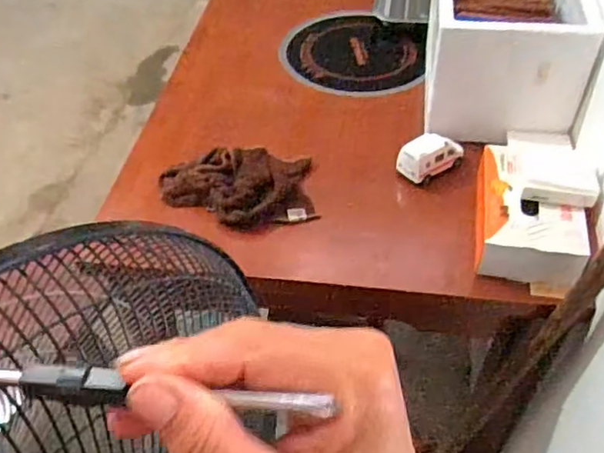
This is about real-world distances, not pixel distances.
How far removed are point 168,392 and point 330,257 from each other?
2.375ft

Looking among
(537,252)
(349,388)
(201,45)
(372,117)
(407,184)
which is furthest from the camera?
(201,45)

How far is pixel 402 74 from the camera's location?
118.6 cm

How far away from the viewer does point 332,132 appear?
3.531 ft

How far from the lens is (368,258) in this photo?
89.0cm

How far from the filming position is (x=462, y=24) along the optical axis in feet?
2.89

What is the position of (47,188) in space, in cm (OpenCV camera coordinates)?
(-88.3, -13.0, 213.3)

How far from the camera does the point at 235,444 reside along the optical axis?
6.97 inches

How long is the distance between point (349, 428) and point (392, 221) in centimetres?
77.1

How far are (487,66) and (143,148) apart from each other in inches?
22.11

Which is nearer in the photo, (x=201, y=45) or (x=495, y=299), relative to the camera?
(x=495, y=299)

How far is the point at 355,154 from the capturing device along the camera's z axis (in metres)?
1.05

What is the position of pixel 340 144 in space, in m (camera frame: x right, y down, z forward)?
(0.066, -0.140, 1.059)

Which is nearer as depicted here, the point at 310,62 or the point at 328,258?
the point at 328,258

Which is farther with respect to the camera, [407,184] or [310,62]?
[310,62]

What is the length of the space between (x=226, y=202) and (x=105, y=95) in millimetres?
1722

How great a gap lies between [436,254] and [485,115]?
0.25 meters

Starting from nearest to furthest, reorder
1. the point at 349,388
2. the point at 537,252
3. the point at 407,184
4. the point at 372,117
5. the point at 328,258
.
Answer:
the point at 349,388
the point at 537,252
the point at 328,258
the point at 407,184
the point at 372,117

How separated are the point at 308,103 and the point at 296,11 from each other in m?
0.43

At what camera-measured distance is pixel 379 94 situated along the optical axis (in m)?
1.14

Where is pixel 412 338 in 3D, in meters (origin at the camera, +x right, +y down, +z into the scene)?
(0.155, 0.158, 0.856)

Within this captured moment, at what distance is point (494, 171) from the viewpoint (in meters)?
0.87

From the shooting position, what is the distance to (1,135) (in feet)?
7.92
